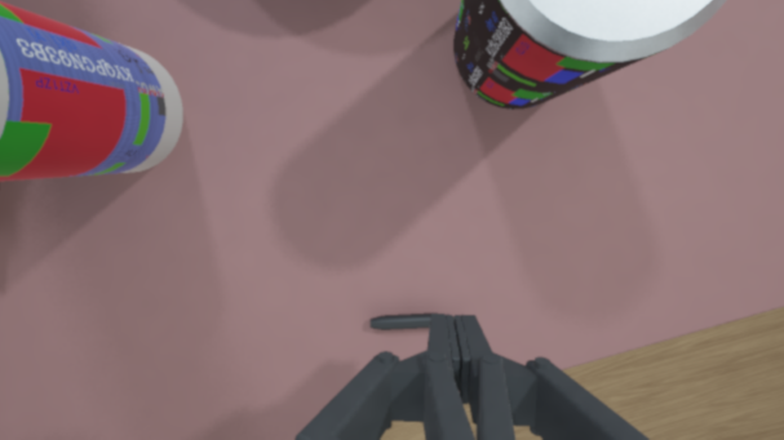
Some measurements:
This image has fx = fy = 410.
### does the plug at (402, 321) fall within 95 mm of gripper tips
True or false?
true

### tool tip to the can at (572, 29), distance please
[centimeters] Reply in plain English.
Straight-line range from the fingertips to the can at (572, 29): 11 cm.

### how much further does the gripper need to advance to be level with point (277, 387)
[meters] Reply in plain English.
The axial distance from the jaws to point (277, 387) is 0.07 m.

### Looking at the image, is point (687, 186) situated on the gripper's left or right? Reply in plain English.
Compared with the jaws, point (687, 186) is off to the right.

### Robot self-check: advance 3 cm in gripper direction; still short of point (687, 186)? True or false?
true

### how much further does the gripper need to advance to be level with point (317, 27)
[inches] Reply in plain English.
Depth-wise, along the approach, point (317, 27) lies in front of the fingers by 3 in.

